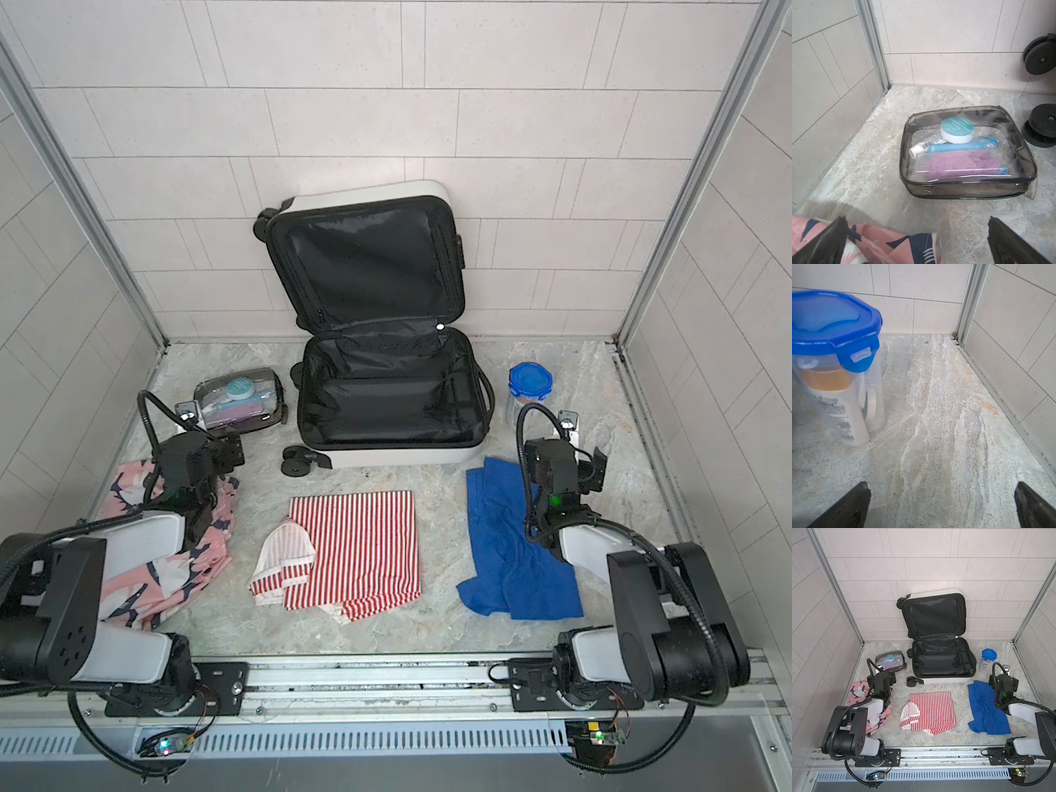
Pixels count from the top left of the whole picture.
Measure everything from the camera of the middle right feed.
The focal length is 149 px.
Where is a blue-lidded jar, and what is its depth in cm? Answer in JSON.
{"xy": [825, 365], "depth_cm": 10.7}
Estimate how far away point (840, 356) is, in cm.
10.3
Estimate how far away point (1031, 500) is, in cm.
7.3
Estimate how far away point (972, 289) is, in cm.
40.2
